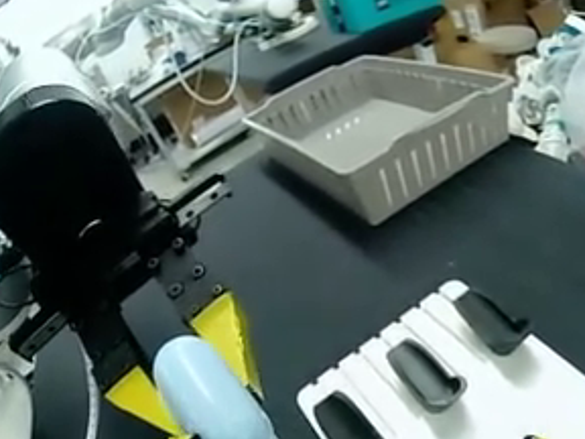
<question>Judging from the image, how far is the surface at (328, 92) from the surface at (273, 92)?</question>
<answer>59.5 centimeters</answer>
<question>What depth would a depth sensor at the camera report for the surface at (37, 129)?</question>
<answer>15.3 centimeters</answer>
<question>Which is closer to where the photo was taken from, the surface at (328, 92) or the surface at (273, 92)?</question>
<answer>The surface at (328, 92)</answer>
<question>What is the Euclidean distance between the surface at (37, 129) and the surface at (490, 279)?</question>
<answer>32.8 centimeters</answer>
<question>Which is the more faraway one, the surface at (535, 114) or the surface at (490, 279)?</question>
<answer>The surface at (535, 114)</answer>
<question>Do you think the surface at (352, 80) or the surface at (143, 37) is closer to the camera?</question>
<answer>The surface at (352, 80)</answer>
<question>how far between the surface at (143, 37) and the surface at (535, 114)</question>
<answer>346.6 centimeters</answer>
